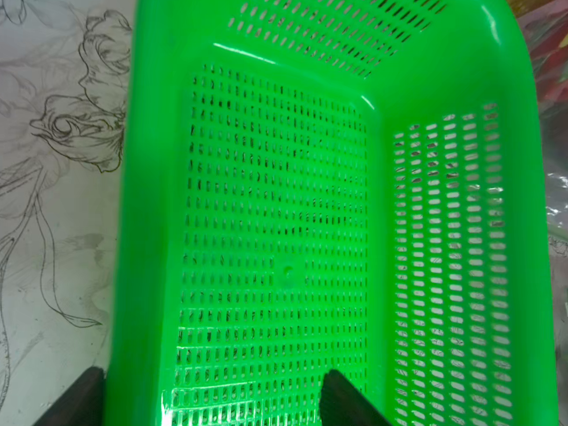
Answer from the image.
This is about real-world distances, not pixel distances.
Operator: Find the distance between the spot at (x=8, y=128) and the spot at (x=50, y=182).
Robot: 1.4 inches
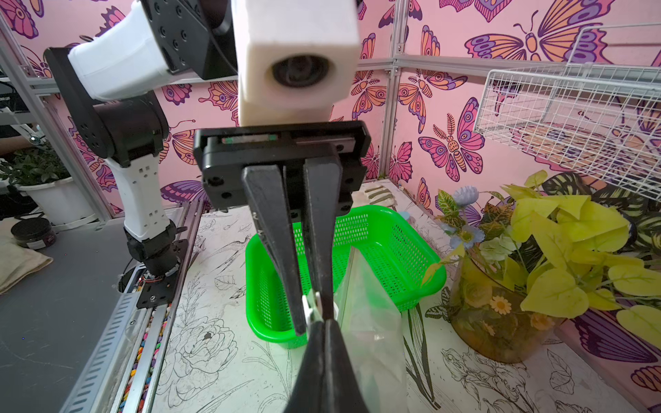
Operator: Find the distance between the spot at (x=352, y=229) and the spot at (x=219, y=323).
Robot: 14.3 inches
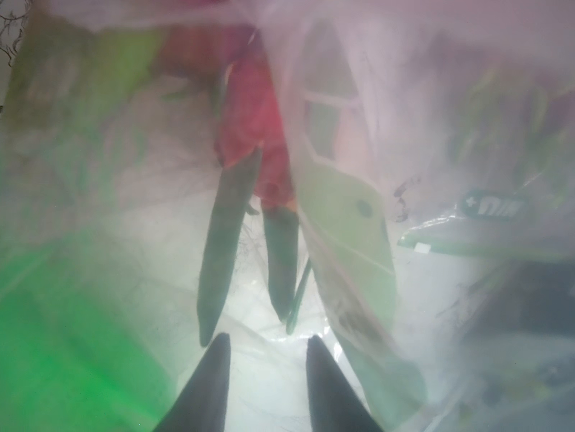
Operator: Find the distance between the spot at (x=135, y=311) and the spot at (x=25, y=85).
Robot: 7.6 inches
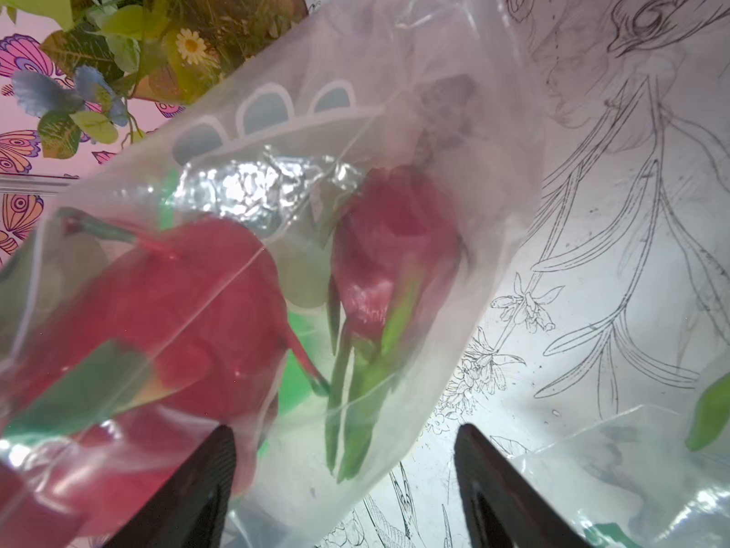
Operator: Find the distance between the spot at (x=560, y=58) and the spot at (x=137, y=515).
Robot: 10.6 inches
